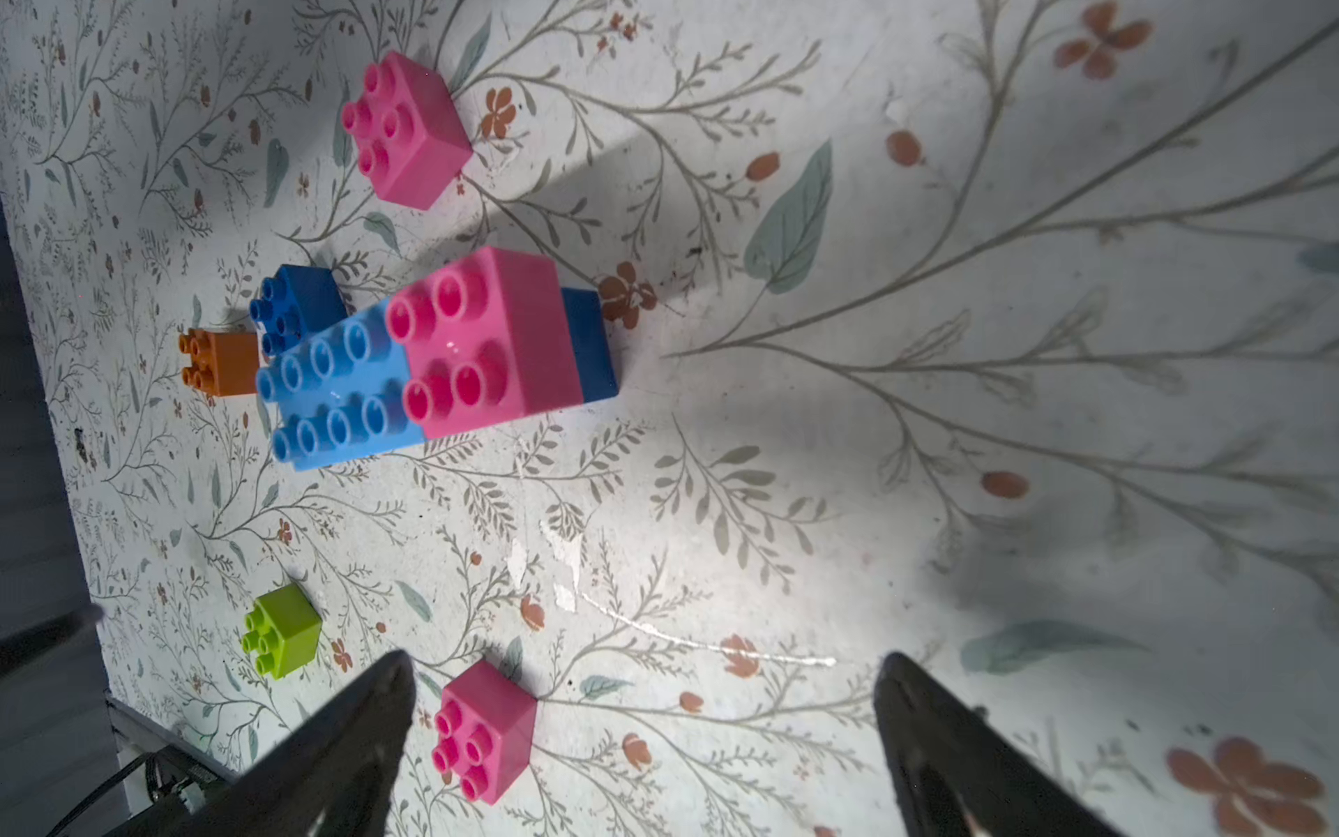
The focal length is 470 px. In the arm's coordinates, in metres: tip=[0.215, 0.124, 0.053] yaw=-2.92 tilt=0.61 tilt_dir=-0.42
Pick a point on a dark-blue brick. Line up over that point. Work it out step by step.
Dark-blue brick: pixel (591, 347)
Spot straight below the gripper: (732, 581)
Error right in the picture ~ -0.041 m
Error up in the picture ~ 0.063 m
Picture right, in the arm's axes = (cos(yaw), sin(yaw)) = (cos(-2.92), sin(-2.92)) = (-0.976, -0.220)
Picture up, in the arm's axes = (-sin(yaw), cos(yaw)) = (0.220, -0.976)
Move = error right * picture right + error up * picture up = -0.041 * (-0.976, -0.220) + 0.063 * (0.220, -0.976) = (0.054, -0.052) m
Goal = tip + move = (0.215, 0.124) + (0.054, -0.052) = (0.269, 0.072) m
Length of the move = sqrt(0.054**2 + (-0.052)**2) = 0.075 m
Lined up before moving (within 0.02 m)? 0.075 >= 0.02, so no
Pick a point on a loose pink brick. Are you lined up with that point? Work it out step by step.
Loose pink brick: pixel (487, 732)
Spot straight below the gripper: (732, 581)
Error right in the picture ~ -0.085 m
Error up in the picture ~ -0.066 m
Picture right, in the arm's axes = (cos(yaw), sin(yaw)) = (cos(-2.92), sin(-2.92)) = (-0.976, -0.220)
Picture up, in the arm's axes = (-sin(yaw), cos(yaw)) = (0.220, -0.976)
Move = error right * picture right + error up * picture up = -0.085 * (-0.976, -0.220) + (-0.066) * (0.220, -0.976) = (0.068, 0.083) m
Goal = tip + move = (0.215, 0.124) + (0.068, 0.083) = (0.283, 0.207) m
Length of the move = sqrt(0.068**2 + 0.083**2) = 0.107 m
Lined up (within 0.02 m)? 0.107 >= 0.02, so no
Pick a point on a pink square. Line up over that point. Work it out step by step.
Pink square: pixel (487, 340)
Spot straight below the gripper: (732, 581)
Error right in the picture ~ -0.032 m
Error up in the picture ~ 0.064 m
Picture right, in the arm's axes = (cos(yaw), sin(yaw)) = (cos(-2.92), sin(-2.92)) = (-0.976, -0.220)
Picture up, in the arm's axes = (-sin(yaw), cos(yaw)) = (0.220, -0.976)
Move = error right * picture right + error up * picture up = -0.032 * (-0.976, -0.220) + 0.064 * (0.220, -0.976) = (0.045, -0.055) m
Goal = tip + move = (0.215, 0.124) + (0.045, -0.055) = (0.260, 0.069) m
Length of the move = sqrt(0.045**2 + (-0.055)**2) = 0.071 m
Lined up before moving (within 0.02 m)? 0.071 >= 0.02, so no
